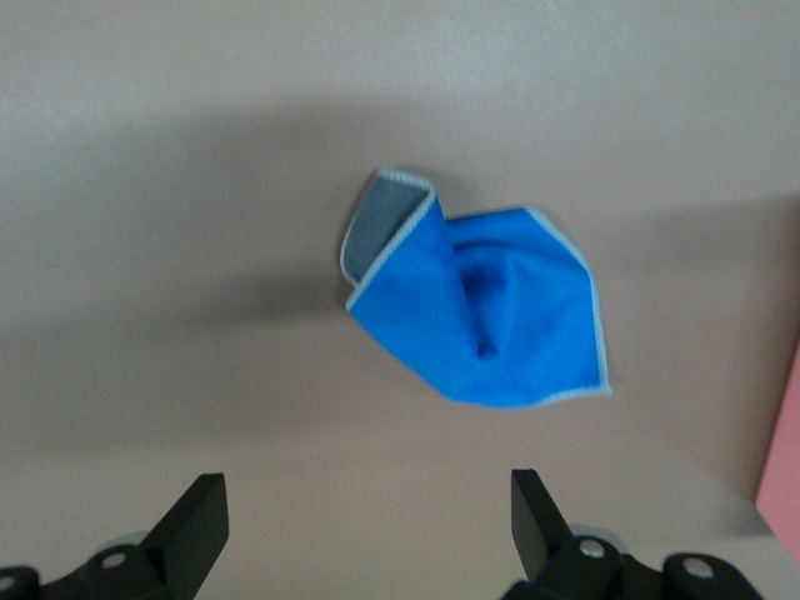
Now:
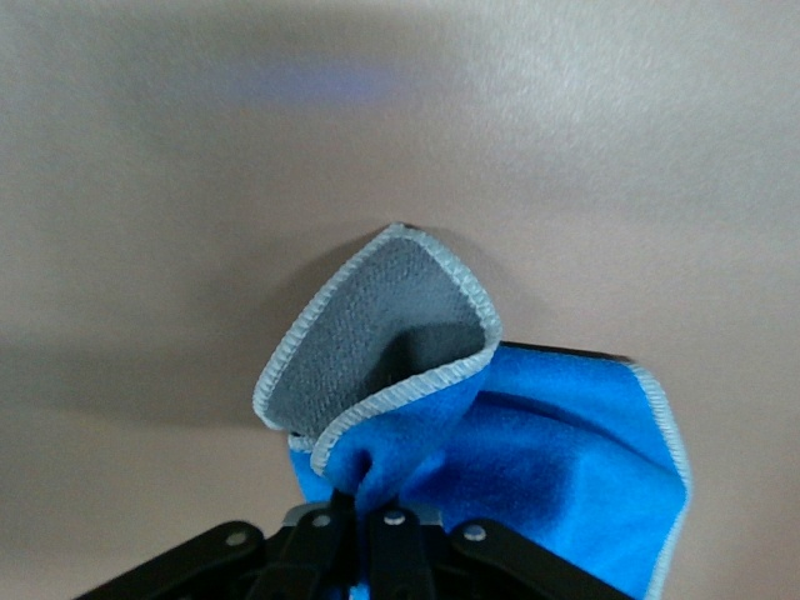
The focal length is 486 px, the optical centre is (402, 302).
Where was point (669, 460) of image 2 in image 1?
[569, 256]
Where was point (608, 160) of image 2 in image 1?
[476, 111]
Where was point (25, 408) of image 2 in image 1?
[239, 305]
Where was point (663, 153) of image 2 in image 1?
[500, 101]
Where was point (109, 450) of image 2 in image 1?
[280, 321]
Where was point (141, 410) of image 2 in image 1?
[293, 293]
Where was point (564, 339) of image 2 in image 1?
[487, 203]
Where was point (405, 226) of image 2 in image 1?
[395, 166]
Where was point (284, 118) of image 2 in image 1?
[332, 132]
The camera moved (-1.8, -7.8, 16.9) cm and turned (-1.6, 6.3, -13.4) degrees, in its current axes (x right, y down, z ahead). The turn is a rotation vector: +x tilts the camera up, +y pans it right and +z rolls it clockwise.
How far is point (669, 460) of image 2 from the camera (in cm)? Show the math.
In image 1: (569, 256)
Lens distortion: small
Corrected for the turn = (569, 256) rotated by (1.6, -6.3, 13.4) degrees = (519, 277)
Parallax in y = 277 - 460 = -183 px
Pixels from centre = 277 - 302 = -25 px
Depth = (focal length · move down - pixels from centre · move ahead) / parallax = (486 · (-7.8) - (-25) · 16.9) / (-183) = (-3790.8 - (-422.5)) / (-183) = -3368.3 / (-183) = 18.4 cm
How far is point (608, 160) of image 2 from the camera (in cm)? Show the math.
In image 1: (476, 111)
Lens distortion: small
Corrected for the turn = (476, 111) rotated by (1.6, -6.3, 13.4) degrees = (466, 115)
Parallax in x = 466 - 608 = -142 px
Pixels from centre = 466 - 402 = 64 px
Depth = (focal length · move right - pixels from centre · move ahead) / parallax = (486 · (-1.8) - 64 · 16.9) / (-142) = (-874.8 - 1081.6) / (-142) = -1956.4 / (-142) = 13.8 cm
